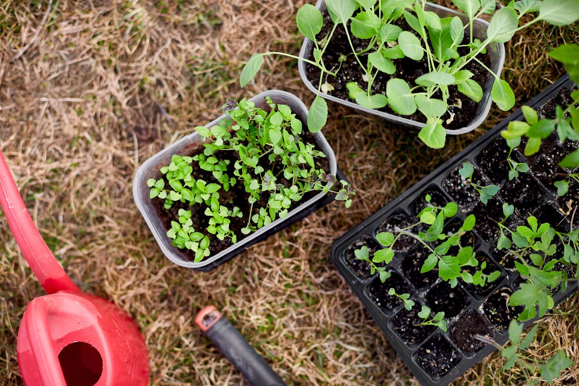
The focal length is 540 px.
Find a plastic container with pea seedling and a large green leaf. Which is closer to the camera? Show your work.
Plastic container with pea seedling: at (195, 144), depth ≈ 53.3 cm
Large green leaf: at (435, 78), depth ≈ 41.0 cm
Comparison: 41.0 < 53.3
Closer to the camera: large green leaf
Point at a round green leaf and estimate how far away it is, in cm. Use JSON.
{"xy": [309, 20], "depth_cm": 47.0}
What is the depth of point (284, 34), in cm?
60.8
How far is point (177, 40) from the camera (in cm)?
61.6
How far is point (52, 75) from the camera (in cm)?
62.2
